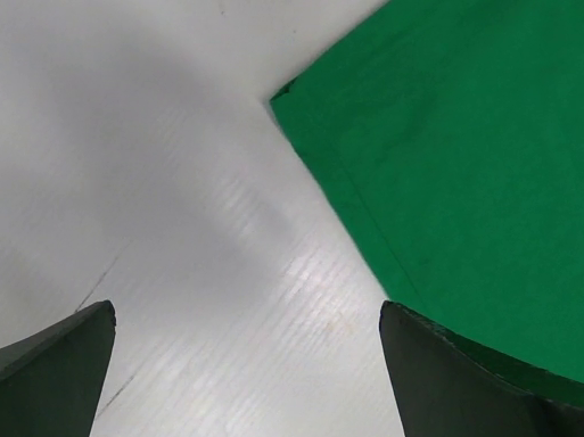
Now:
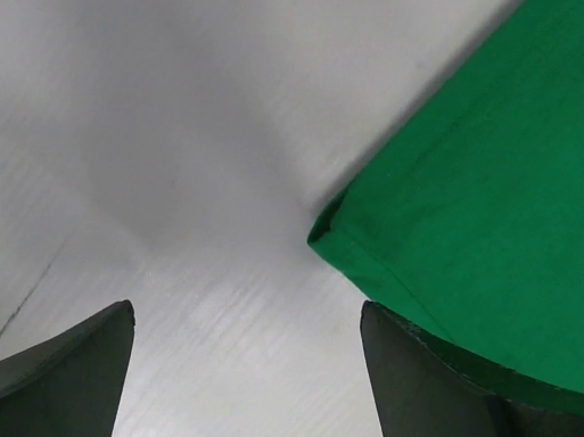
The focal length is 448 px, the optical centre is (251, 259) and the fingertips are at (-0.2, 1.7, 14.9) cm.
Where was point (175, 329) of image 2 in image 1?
[201, 328]
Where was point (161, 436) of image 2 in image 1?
[186, 428]
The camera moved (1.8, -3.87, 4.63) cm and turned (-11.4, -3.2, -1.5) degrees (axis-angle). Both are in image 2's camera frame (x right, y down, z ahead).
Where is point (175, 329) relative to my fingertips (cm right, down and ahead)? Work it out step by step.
Same point in image 1: (201, 328)
Lens distortion: small
Corrected for the turn = (201, 328) rotated by (11.4, 3.2, 1.5) degrees = (226, 237)
Parallax in y = 237 - 329 = -92 px
Pixels from centre = 237 - 259 = -22 px
Depth = (focal length · move down - pixels from centre · move ahead) / parallax = (448 · (-3.87) - (-22) · 4.63) / (-92) = (-1733.76 - (-101.86)) / (-92) = -1631.9 / (-92) = 17.7 cm
Right of the camera = (x - centre x) · depth / focal length = (175 - 251) · 17.7 / 448 = -3.0 cm
Down from the camera = (y - centre y) · depth / focal length = (329 - 259) · 17.7 / 448 = 2.8 cm
From the fingertips = (right, down, depth) - fingertips = (-3.0, 2.8, 17.7) - (-0.2, 1.7, 14.9) = (-2.8, 1.1, 2.8) cm
If I closed now, would that point be between the fingertips? no
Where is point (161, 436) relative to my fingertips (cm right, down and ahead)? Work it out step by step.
Same point in image 1: (186, 428)
Lens distortion: small
Corrected for the turn = (186, 428) rotated by (11.4, 3.2, 1.5) degrees = (211, 330)
Parallax in y = 330 - 436 = -106 px
Pixels from centre = 330 - 259 = 71 px
Depth = (focal length · move down - pixels from centre · move ahead) / parallax = (448 · (-3.87) - 71 · 4.63) / (-106) = (-1733.76 - 328.73) / (-106) = -2062.49 / (-106) = 19.5 cm
Right of the camera = (x - centre x) · depth / focal length = (161 - 251) · 19.5 / 448 = -3.9 cm
Down from the camera = (y - centre y) · depth / focal length = (436 - 259) · 19.5 / 448 = 7.7 cm
From the fingertips = (right, down, depth) - fingertips = (-3.9, 7.7, 19.5) - (-0.2, 1.7, 14.9) = (-3.7, 6.0, 4.6) cm
If I closed now, would that point be between the fingertips? no
